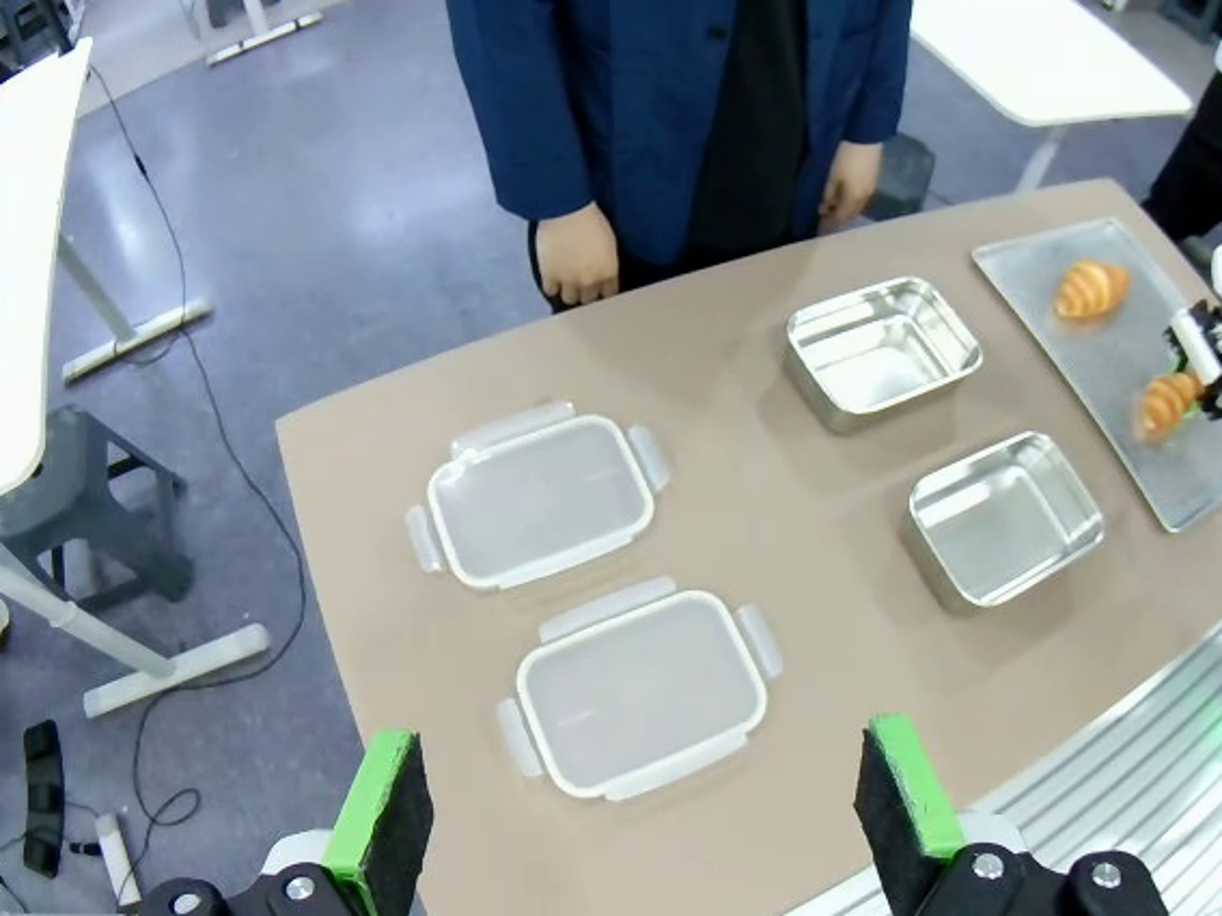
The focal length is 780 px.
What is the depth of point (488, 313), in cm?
189.6
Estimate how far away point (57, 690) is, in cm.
144.5
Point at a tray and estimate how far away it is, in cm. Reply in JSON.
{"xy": [1106, 358], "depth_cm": 80.6}
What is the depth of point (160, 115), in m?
2.306
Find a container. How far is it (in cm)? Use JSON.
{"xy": [871, 348], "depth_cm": 78.7}
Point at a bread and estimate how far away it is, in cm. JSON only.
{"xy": [1091, 289], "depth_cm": 79.9}
